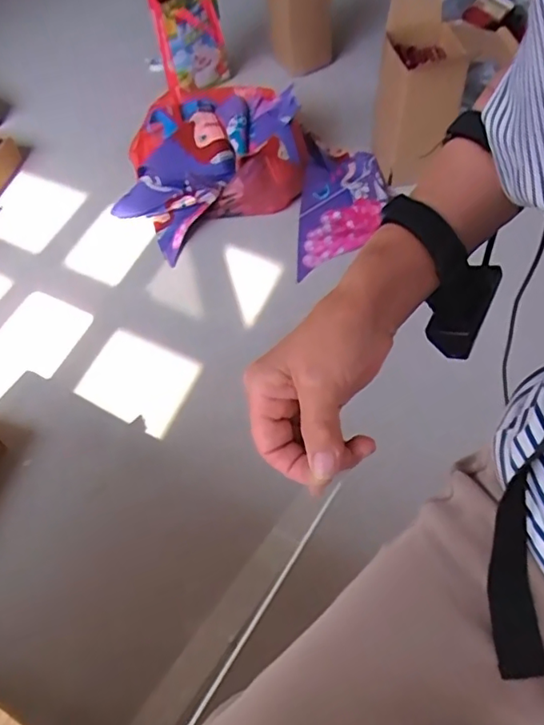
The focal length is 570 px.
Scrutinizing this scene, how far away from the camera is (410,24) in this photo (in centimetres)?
122.6

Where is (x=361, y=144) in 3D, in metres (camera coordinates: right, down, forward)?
(0.238, -0.582, 1.527)

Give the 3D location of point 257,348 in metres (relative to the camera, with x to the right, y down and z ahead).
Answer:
(-0.031, -0.029, 1.180)

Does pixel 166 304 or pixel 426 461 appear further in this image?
pixel 166 304

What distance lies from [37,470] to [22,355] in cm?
34.8

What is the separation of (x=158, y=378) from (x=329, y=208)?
57.1 centimetres

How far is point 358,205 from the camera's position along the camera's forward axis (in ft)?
4.380

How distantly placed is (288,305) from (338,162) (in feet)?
1.421

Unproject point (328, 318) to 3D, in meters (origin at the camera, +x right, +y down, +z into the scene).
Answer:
(0.033, -0.026, 0.333)

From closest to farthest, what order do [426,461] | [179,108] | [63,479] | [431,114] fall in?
[426,461]
[63,479]
[431,114]
[179,108]

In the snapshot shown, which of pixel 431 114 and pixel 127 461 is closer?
pixel 127 461

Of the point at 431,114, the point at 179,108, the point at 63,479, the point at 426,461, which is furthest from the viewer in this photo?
the point at 179,108

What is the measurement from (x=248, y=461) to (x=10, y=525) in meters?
0.446

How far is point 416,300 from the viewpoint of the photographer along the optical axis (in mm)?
375

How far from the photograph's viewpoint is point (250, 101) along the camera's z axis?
4.625ft

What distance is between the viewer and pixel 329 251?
1274 mm

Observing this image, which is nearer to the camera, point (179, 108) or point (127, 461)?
point (127, 461)

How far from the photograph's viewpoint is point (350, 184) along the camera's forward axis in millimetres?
1370

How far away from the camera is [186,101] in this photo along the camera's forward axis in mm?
1385

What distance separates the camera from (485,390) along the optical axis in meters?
0.608

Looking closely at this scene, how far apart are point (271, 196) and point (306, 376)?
1081 millimetres

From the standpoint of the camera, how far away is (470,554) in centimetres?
40.7

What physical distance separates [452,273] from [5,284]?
4.294ft
